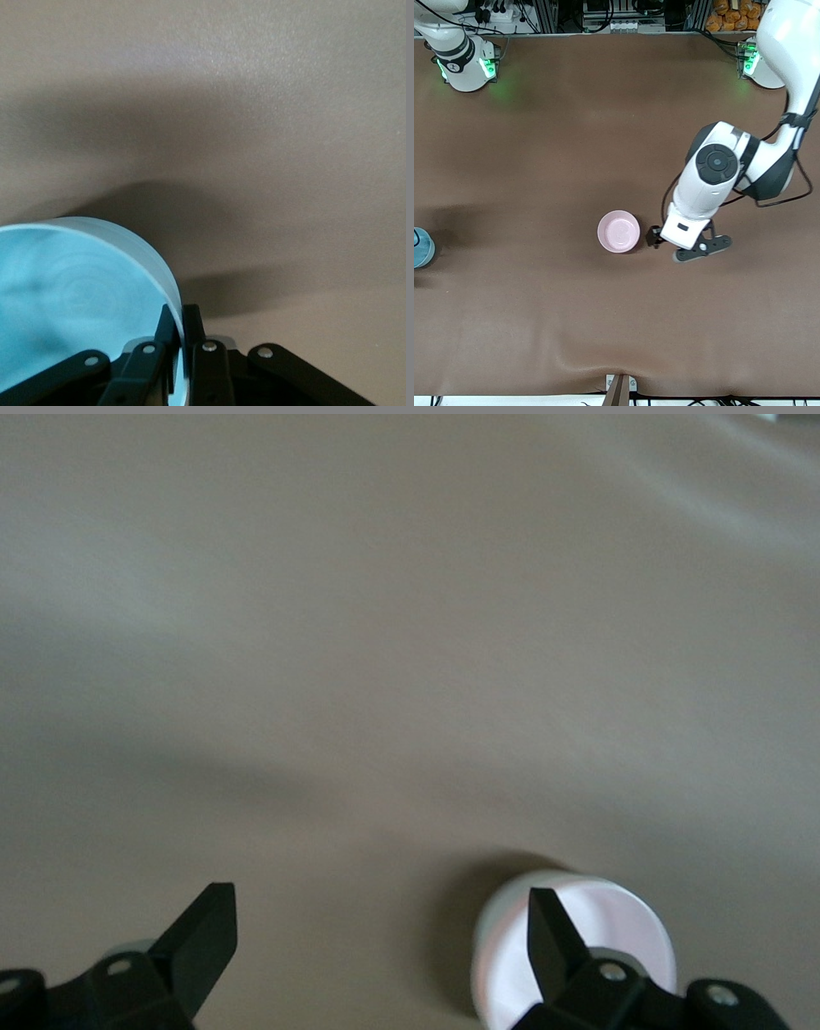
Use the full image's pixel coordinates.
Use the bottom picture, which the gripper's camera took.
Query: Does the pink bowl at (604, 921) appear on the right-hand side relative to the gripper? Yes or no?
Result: Yes
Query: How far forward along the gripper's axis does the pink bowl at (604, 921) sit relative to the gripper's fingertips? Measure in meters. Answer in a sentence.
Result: Measured along the approach axis, the fingertips are short of the pink bowl at (604, 921) by 0.140m.
